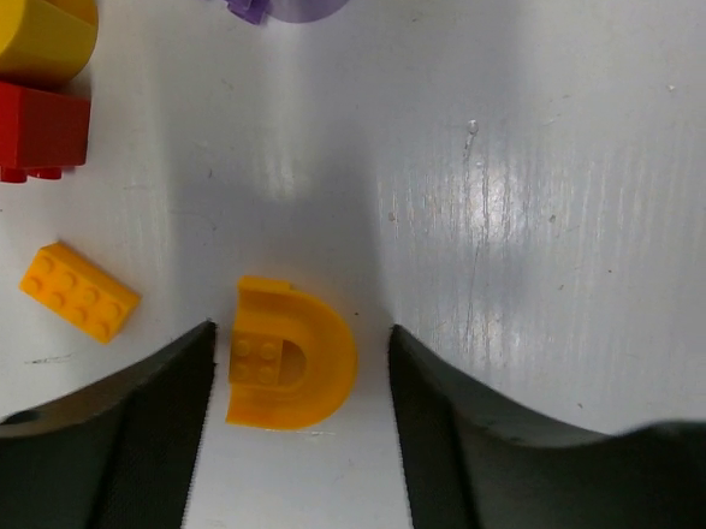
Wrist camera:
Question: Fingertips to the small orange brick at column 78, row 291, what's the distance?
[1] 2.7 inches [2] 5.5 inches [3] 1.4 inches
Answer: 1

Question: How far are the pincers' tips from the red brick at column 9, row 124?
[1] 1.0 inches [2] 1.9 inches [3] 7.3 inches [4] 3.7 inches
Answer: 4

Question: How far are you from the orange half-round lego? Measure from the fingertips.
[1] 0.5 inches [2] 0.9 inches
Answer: 1

